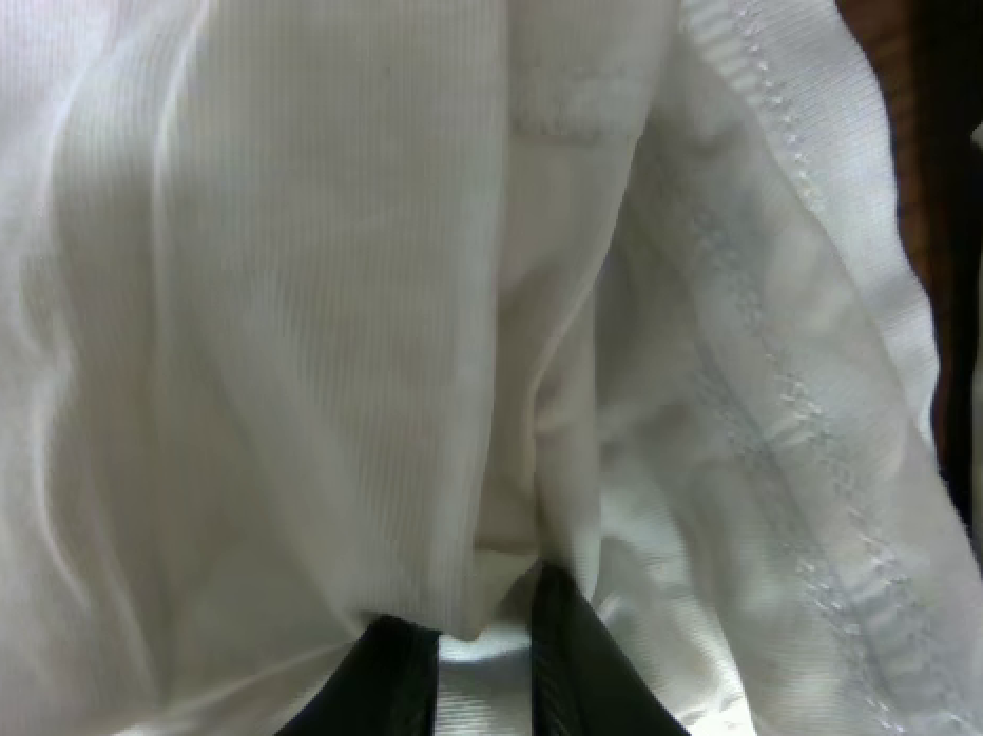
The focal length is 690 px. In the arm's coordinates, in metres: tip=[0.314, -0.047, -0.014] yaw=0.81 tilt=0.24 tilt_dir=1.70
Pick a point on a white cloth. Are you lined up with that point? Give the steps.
White cloth: at (306, 336)
Spot straight below the gripper: (483, 627)
Gap right in the picture ≈ -0.021 m
Gap up in the picture ≈ 0.042 m
Picture right, in the arm's axes = (cos(yaw), sin(yaw)) = (cos(0.81), sin(0.81)) = (0.689, 0.724)
Picture up, in the arm's axes = (-sin(yaw), cos(yaw)) = (-0.724, 0.689)
Move = gap right · picture right + gap up · picture up = -0.021 · (0.689, 0.724) + 0.042 · (-0.724, 0.689) = (-0.045, 0.014) m
Goal = tip + move = (0.314, -0.047) + (-0.045, 0.014) = (0.269, -0.033) m
Distance to move = √((-0.045)² + 0.014²) = 0.047 m
Lined up (within 0.02 m)? 0.047 ≥ 0.02, so no
